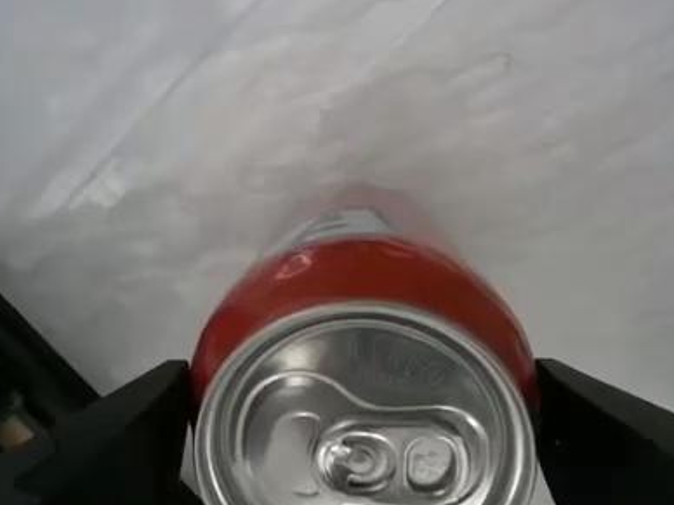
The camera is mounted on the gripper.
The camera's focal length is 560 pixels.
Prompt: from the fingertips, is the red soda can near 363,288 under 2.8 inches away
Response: yes

